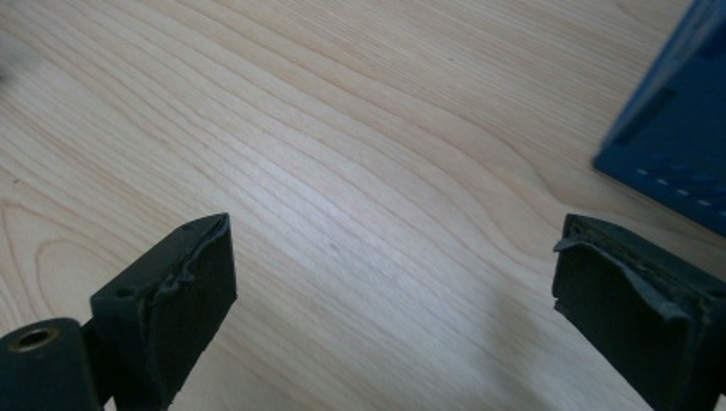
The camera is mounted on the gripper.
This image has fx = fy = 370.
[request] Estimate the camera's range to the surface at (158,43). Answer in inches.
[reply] Its depth is about 7.1in.
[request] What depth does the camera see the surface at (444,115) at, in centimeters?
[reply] About 15.1cm from the camera.
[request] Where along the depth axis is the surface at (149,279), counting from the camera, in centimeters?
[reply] Depth: 6.3cm.
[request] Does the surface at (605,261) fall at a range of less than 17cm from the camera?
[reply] Yes.
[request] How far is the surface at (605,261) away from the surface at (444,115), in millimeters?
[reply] The distance is about 93mm.
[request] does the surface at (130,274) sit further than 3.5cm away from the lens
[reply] Yes.
